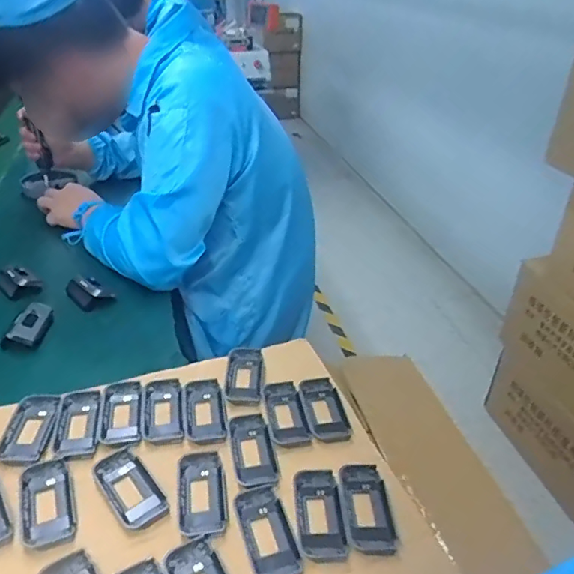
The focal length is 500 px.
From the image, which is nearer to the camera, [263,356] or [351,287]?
[263,356]

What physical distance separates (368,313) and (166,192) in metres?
1.406

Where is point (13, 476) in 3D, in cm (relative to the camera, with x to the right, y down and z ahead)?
(-22.7, 15.8, 41.7)

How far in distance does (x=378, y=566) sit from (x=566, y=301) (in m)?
1.008

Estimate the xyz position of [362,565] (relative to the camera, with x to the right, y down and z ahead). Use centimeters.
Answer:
(5.7, 21.0, 37.9)

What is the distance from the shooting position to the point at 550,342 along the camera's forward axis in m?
1.230

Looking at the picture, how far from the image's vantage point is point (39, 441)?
0.447 meters

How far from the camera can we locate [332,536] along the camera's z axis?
0.388 meters

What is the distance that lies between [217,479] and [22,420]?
0.637 ft

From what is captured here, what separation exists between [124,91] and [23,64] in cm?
17.4

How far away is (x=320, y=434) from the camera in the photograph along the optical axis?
0.469 m

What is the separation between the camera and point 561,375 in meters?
1.207

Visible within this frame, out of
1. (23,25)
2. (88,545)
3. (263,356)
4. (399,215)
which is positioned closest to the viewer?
(88,545)

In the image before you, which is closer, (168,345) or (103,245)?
(168,345)

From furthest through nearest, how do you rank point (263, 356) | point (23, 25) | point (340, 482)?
point (23, 25) → point (263, 356) → point (340, 482)

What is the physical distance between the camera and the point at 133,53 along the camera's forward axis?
0.876 m

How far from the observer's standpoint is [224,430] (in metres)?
0.464

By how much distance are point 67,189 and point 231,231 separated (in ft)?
1.042

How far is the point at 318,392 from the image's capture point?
1.690ft

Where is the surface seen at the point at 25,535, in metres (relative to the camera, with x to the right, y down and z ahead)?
(-0.197, 0.187, 0.378)

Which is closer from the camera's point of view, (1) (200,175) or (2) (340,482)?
(2) (340,482)

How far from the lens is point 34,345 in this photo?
649mm

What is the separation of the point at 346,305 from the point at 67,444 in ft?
5.343
